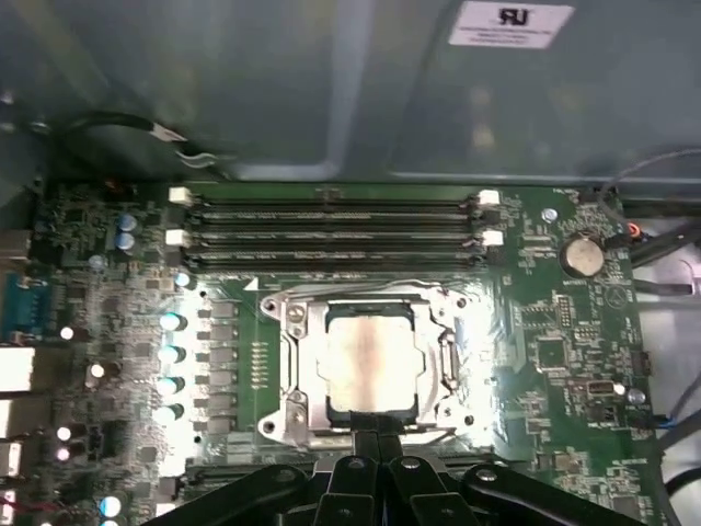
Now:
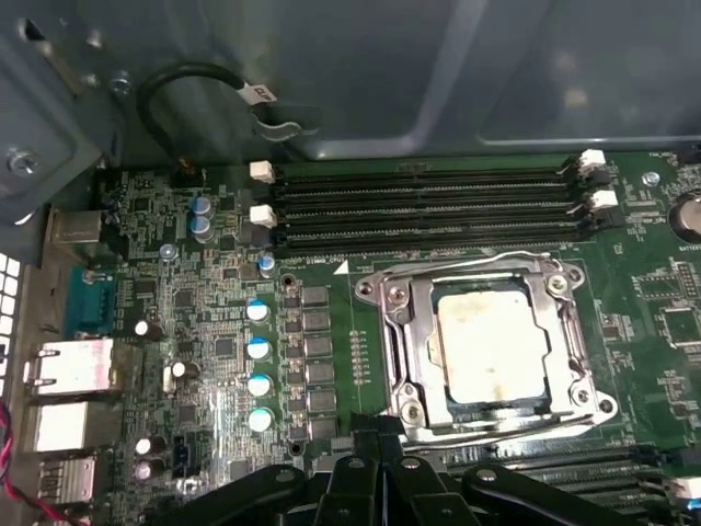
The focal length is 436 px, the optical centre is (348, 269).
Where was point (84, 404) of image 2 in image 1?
[9, 400]
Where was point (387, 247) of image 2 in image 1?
[294, 268]
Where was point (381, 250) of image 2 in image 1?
[289, 270]
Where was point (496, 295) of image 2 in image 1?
[383, 319]
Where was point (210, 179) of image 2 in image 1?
[141, 194]
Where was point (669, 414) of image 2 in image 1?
[524, 429]
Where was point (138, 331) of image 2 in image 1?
[64, 336]
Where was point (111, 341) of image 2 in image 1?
[32, 349]
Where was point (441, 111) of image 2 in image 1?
[345, 150]
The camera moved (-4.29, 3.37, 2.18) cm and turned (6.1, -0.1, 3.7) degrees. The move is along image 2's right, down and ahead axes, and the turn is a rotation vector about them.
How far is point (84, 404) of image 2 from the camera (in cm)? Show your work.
Match in image 1: (9, 400)
Lens distortion: small
Corrected for the turn = (9, 400) rotated by (-6.1, 0.1, -3.7) degrees = (7, 475)
Disparity in x = 7 − 84 = -77 px
Pixels from centre = 7 − 348 = -341 px
Depth = (focal length × move right − pixels from centre × move ahead) / disparity = (436 × (-4.29) − (-341) × 2.18) / (-77) = (-1870.44 − (-743.38)) / (-77) = -1127.06 / (-77) = 14.6 cm
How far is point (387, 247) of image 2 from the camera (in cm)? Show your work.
Match in image 1: (294, 268)
Lens distortion: small
Corrected for the turn = (294, 268) rotated by (-6.1, 0.1, -3.7) degrees = (296, 318)
Disparity in x = 296 − 387 = -91 px
Pixels from centre = 296 − 348 = -52 px
Depth = (focal length × move right − pixels from centre × move ahead) / disparity = (436 × (-4.29) − (-52) × 2.18) / (-91) = (-1870.44 − (-113.36)) / (-91) = -1757.08 / (-91) = 19.3 cm
